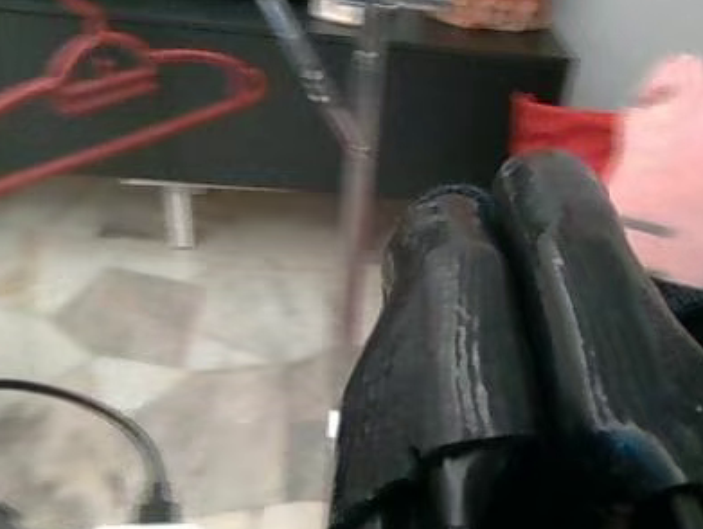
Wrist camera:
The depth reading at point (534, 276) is 6.8 centimetres.
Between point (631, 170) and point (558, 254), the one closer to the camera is point (558, 254).
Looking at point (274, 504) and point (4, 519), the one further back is point (274, 504).
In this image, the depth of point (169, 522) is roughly 38.9 centimetres.
